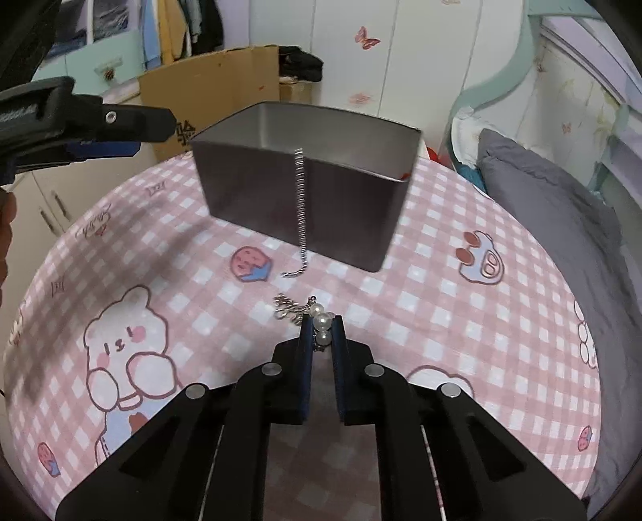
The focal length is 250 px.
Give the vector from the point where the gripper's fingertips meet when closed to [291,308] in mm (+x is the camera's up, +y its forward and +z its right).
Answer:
(10, 6, -17)

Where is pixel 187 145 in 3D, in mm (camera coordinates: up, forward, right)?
(410, 724, -470)

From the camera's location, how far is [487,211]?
20.9 centimetres

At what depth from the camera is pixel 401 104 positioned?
1042mm

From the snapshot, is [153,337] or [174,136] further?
[174,136]

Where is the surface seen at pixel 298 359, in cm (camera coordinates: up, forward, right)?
(-3.6, 8.5, -0.8)

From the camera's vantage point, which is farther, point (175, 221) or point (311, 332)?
point (175, 221)

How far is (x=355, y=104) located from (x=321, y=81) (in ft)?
0.729

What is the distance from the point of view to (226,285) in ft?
0.467

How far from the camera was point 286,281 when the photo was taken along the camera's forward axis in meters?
0.147

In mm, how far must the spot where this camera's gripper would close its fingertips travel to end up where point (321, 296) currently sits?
20

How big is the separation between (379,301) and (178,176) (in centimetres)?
22.8

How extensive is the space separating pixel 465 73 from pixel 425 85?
0.235m

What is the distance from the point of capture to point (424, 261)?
16.2 cm

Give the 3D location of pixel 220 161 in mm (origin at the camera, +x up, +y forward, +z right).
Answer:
(61, 135, -61)

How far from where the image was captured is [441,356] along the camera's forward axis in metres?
0.118

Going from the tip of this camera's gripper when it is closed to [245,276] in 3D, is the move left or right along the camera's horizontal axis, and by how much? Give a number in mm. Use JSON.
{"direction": "left", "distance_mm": 47}

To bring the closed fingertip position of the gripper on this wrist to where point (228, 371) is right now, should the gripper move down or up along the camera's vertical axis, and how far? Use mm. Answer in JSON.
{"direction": "down", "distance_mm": 19}

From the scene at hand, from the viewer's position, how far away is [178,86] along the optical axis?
54.0 centimetres

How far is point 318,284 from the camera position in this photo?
0.147m

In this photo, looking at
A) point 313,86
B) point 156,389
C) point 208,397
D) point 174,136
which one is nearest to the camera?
point 208,397

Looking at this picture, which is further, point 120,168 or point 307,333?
point 120,168

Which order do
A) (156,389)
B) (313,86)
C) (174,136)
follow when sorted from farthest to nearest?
(313,86) > (174,136) > (156,389)

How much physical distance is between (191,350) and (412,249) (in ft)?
0.510

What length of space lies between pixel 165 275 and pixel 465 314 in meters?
0.197

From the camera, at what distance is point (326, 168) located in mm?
112

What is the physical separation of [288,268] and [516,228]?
0.769 feet
